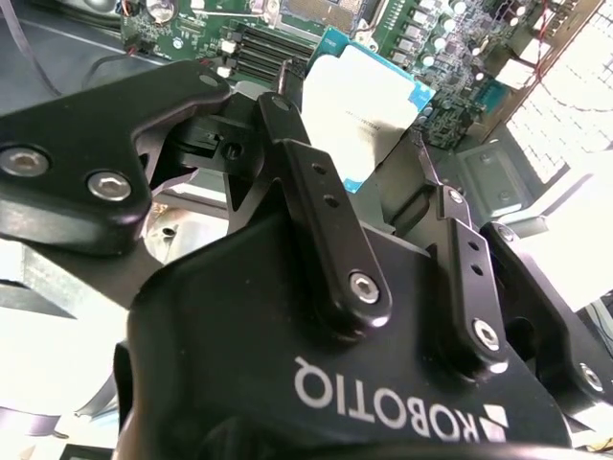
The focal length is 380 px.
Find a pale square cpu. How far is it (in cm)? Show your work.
Position in the image: (369, 101)
Endpoints: (304, 81), (395, 143)
Size in the image = √((395 − 304)² + (143 − 81)²) = 110 px
Physical size ≈ 4.0 cm
Depth = focal length × physical size / size in the image = 380 × 4.0 / 110 = 13.8 cm
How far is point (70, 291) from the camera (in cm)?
6.1
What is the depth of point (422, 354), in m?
0.066
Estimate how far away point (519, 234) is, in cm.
24.0
